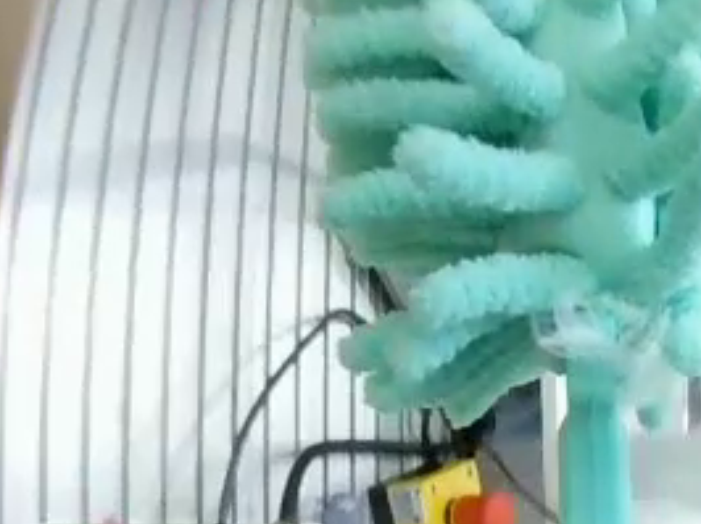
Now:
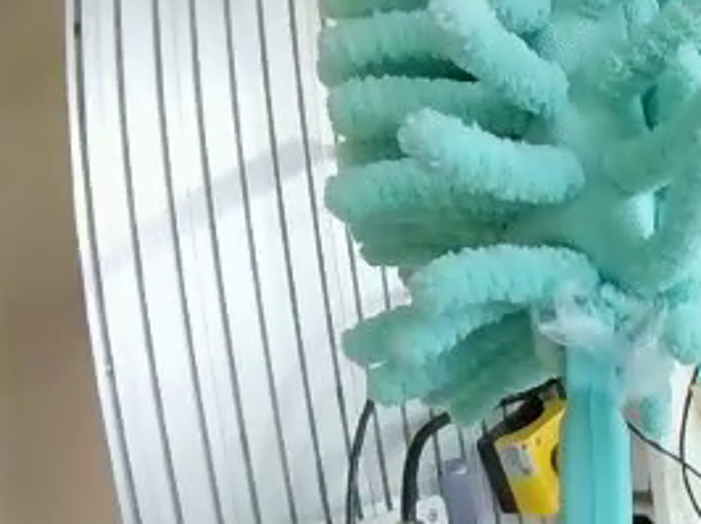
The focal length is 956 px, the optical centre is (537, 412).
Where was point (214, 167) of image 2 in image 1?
[155, 138]
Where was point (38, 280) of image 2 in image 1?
out of view
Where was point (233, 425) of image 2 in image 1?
[116, 401]
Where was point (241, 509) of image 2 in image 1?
[107, 488]
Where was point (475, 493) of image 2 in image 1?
out of view
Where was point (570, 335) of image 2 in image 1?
moved
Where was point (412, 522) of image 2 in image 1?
out of view
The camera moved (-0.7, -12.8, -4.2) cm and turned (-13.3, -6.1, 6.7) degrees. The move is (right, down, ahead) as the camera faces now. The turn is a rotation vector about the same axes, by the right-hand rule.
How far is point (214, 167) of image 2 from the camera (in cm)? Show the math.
Same point in image 1: (155, 138)
Lens distortion: too large to triangulate
Estimated depth ~ 61.0 cm
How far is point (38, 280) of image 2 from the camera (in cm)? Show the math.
Same point in image 1: out of view, so can't triangulate
Estimated depth ~ 37.5 cm
